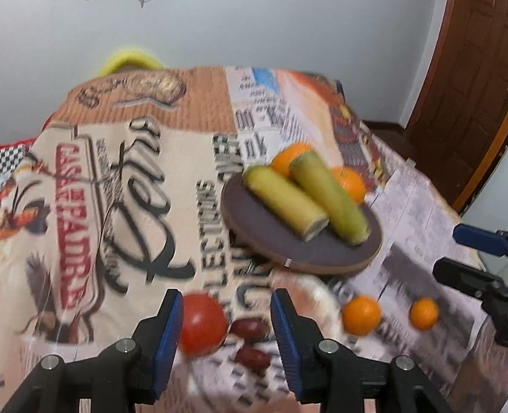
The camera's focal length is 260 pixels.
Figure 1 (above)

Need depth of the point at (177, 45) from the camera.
The depth is 103.0 centimeters.
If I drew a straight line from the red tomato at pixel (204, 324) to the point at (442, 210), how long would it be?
About 43.2 centimeters.
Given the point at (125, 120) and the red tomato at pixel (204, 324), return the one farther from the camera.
The point at (125, 120) is further.
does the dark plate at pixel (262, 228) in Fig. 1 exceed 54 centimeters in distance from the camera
No
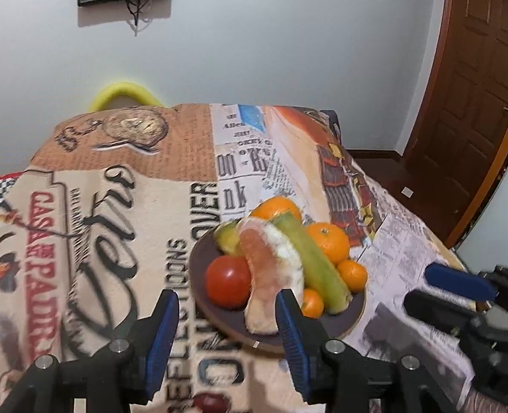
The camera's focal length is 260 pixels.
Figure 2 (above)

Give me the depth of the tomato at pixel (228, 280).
It's 21.6 centimeters away.
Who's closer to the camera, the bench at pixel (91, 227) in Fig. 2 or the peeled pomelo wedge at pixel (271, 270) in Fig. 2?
The closer one is the peeled pomelo wedge.
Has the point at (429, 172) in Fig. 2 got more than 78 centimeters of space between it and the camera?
Yes
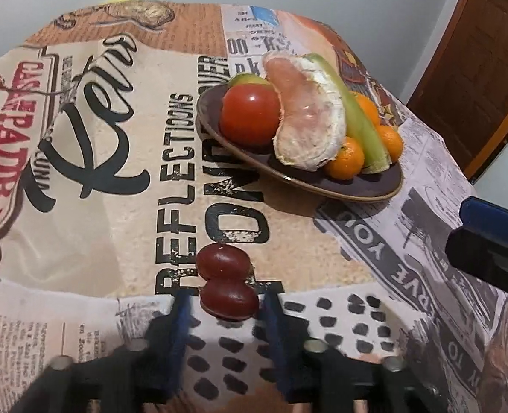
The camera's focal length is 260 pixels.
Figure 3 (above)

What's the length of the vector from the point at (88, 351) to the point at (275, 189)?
That's roughly 15.3 centimeters.
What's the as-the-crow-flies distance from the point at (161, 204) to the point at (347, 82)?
About 35.1 centimeters.
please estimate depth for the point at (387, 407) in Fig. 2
It's 5.3 centimeters away.
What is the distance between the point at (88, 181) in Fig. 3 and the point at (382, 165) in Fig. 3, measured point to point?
21.6 centimeters or so.
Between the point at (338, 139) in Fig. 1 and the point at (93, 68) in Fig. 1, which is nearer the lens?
Should be the point at (338, 139) in Fig. 1.
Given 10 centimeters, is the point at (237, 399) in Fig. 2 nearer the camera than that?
No
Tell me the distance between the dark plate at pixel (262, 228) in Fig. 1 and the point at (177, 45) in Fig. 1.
Estimated: 114.7 centimeters.
